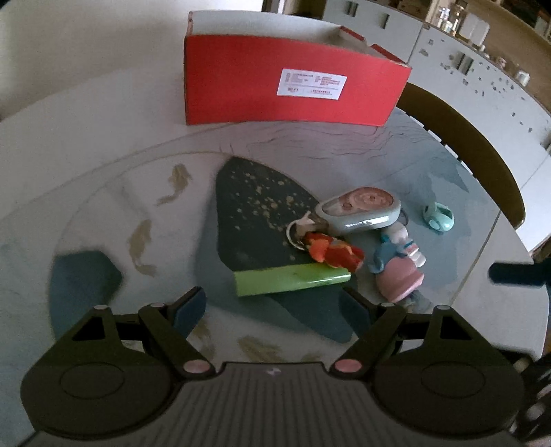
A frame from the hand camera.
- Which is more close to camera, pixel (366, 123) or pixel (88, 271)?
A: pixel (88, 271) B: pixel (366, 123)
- A
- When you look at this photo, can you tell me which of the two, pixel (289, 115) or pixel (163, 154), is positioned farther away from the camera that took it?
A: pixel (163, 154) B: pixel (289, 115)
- B
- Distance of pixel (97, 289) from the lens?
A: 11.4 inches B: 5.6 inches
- B
